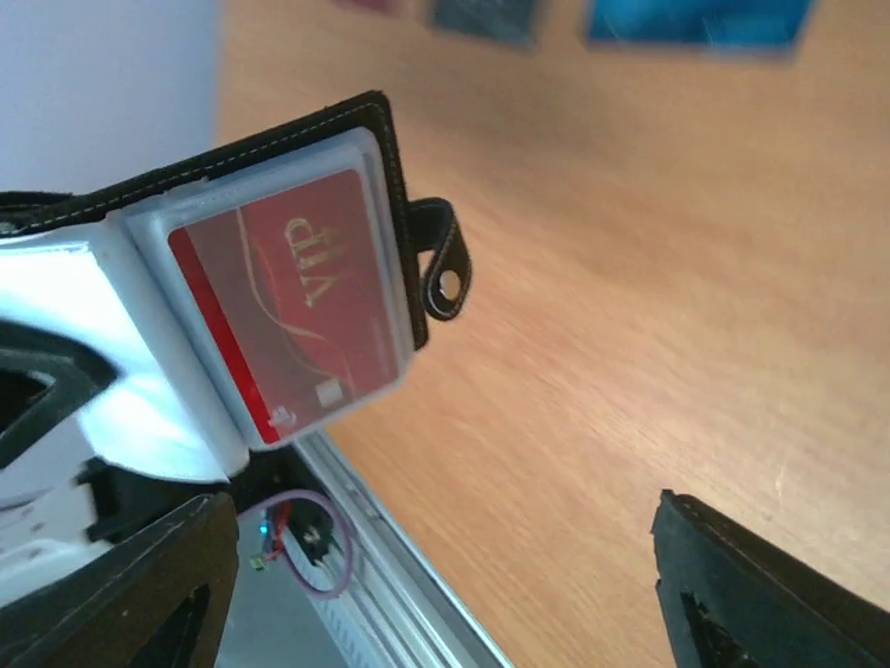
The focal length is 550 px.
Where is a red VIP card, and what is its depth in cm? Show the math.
Position in the image: (280, 270)
Edges: (214, 340), (380, 279)
Size in pixels = sqrt((380 - 214)^2 + (340 - 279)^2) = 177 px
True size: about 4.9 cm
Depth = focal length * true size / size in pixels = 550 * 4.9 / 177 = 15.2 cm
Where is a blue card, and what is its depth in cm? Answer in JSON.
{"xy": [718, 24], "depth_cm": 18.5}
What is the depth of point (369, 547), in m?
0.410
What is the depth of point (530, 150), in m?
0.254
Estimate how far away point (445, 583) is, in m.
0.346
